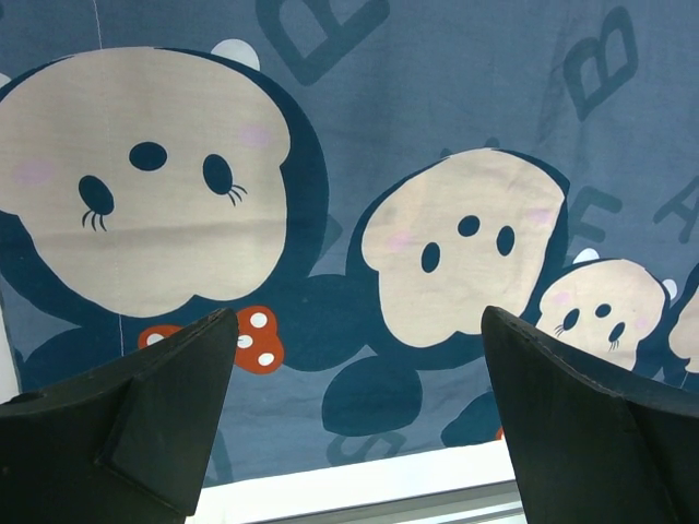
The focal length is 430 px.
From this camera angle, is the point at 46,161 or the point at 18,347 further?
the point at 18,347

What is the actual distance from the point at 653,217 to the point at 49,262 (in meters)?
0.38

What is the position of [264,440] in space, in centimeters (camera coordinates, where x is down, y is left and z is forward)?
(11.8, 6.0, 28.2)

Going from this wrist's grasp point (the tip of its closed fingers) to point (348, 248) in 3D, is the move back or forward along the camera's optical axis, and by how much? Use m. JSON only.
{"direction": "forward", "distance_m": 0.095}

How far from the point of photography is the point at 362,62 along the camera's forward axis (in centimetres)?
20.8

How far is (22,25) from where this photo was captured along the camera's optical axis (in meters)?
0.17

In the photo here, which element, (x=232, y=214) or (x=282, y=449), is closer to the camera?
(x=232, y=214)

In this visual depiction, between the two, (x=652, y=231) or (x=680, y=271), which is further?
(x=680, y=271)

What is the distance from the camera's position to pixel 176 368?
0.331 ft

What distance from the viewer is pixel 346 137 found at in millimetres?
219

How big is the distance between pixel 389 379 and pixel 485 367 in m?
0.08

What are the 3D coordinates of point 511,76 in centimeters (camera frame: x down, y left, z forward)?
(-10.3, -8.7, 23.4)

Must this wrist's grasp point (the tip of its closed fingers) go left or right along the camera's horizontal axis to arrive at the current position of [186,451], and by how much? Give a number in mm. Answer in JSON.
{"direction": "left", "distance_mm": 44}

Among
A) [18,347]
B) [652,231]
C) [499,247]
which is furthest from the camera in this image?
[652,231]

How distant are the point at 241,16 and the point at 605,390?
0.642ft

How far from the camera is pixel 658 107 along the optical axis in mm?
274

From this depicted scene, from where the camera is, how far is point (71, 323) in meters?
0.21

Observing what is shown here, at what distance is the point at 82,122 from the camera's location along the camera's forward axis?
7.21 inches

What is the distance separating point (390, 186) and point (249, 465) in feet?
0.68

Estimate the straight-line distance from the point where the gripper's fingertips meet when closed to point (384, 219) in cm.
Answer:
10.5

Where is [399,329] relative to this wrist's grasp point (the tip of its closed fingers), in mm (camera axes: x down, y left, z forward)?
(24, -28, 130)

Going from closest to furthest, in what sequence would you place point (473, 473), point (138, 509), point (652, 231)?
point (138, 509), point (652, 231), point (473, 473)

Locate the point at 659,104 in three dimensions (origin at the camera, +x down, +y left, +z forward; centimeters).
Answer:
(-10.3, -19.7, 27.3)

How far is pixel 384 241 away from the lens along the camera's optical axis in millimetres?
249

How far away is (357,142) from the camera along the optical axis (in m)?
0.22

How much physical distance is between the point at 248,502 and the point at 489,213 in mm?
260

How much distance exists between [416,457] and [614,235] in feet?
0.74
